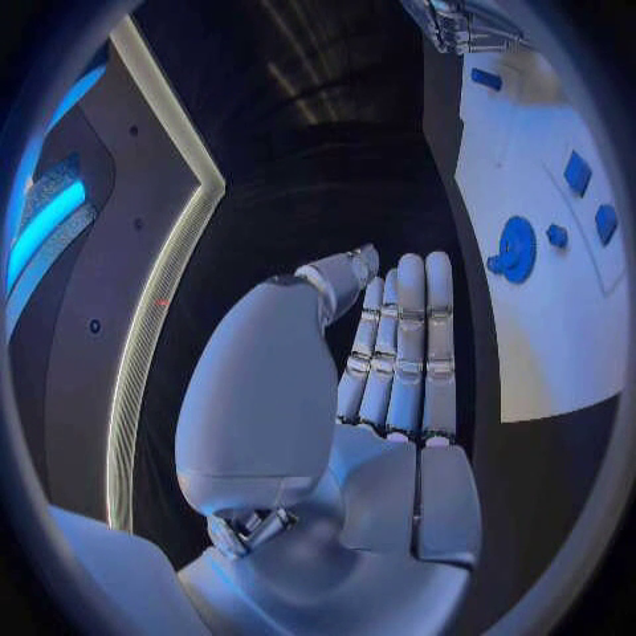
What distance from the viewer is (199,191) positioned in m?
1.343

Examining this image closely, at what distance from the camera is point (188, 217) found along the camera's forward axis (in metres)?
1.253

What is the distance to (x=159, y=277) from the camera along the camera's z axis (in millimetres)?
1031

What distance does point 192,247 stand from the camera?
49.96 inches

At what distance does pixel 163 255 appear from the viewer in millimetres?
1067

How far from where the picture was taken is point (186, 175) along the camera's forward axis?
122.6 cm

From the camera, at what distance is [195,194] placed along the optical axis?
4.297 ft

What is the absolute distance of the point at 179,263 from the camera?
116.5 centimetres
